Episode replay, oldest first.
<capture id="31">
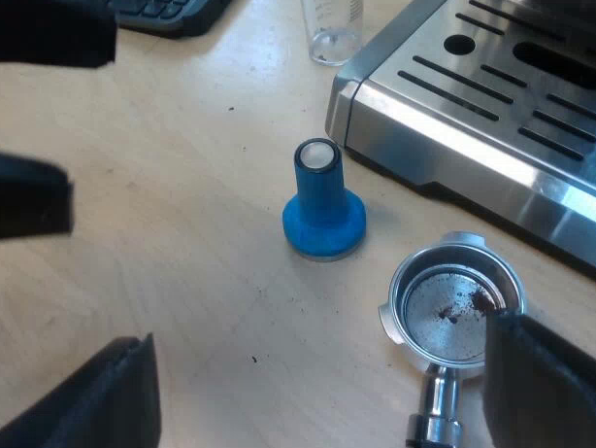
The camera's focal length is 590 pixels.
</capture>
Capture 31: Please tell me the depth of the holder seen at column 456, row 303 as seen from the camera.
Roughly 282 mm
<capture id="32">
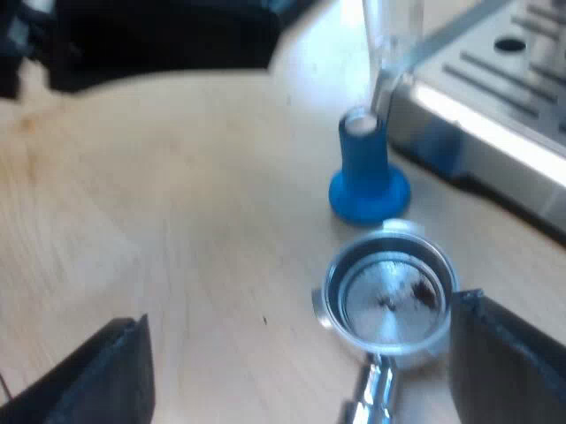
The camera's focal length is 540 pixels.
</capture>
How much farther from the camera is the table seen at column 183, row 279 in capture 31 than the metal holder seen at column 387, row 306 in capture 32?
105 mm
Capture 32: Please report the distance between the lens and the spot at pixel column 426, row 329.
Roughly 243 mm
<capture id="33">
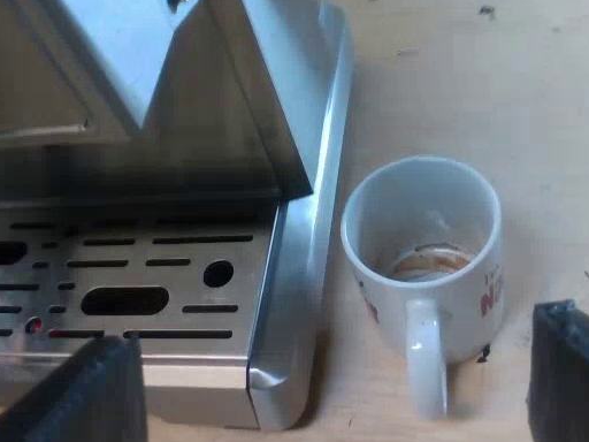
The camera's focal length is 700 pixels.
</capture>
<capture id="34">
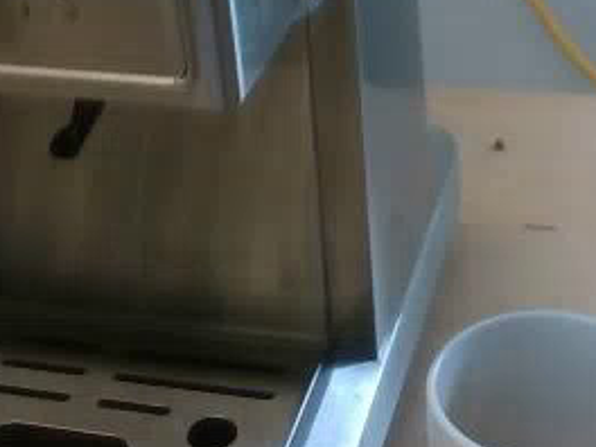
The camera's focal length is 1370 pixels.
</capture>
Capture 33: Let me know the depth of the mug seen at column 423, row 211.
Roughly 403 mm
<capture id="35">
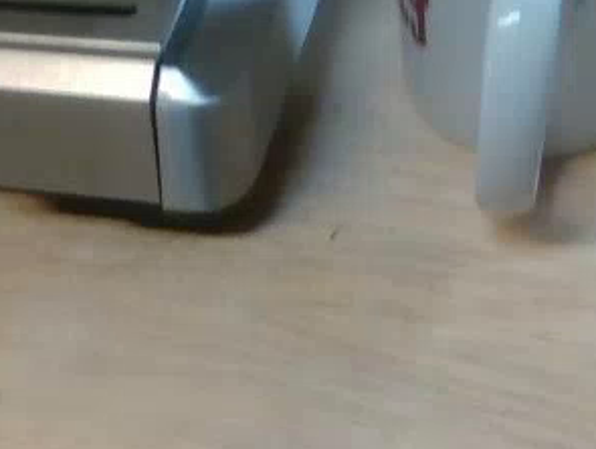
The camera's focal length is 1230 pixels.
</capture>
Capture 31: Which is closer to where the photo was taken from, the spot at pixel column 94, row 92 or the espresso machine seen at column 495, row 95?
The espresso machine seen at column 495, row 95
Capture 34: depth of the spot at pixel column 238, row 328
Roughly 559 mm
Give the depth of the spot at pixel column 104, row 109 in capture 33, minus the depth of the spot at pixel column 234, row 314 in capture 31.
-108 mm
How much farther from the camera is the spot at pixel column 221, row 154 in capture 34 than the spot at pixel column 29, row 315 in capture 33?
80 mm
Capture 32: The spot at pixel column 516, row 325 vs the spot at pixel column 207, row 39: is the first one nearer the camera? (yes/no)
Yes
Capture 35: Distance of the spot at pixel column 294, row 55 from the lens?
Roughly 377 mm
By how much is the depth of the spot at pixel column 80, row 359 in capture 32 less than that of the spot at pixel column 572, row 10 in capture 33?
463 mm
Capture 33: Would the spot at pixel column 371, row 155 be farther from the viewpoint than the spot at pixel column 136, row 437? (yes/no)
Yes
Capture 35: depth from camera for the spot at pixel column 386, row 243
Roughly 362 mm
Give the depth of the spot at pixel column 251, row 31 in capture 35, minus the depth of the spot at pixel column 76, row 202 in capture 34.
-198 mm
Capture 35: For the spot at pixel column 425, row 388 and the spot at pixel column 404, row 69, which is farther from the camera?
The spot at pixel column 404, row 69
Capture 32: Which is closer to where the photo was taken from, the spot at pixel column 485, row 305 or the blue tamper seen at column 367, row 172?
The spot at pixel column 485, row 305
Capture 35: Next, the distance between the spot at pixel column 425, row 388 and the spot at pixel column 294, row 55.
Roughly 112 mm
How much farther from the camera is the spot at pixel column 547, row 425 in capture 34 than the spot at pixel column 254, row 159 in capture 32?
126 mm
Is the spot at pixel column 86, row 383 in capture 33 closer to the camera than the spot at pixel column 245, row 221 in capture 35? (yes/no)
Yes
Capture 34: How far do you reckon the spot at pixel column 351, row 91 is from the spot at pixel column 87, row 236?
Roughly 132 mm
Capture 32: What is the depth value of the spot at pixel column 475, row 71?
Roughly 321 mm
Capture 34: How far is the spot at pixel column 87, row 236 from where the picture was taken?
Roughly 556 mm
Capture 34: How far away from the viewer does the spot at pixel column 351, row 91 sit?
Roughly 494 mm
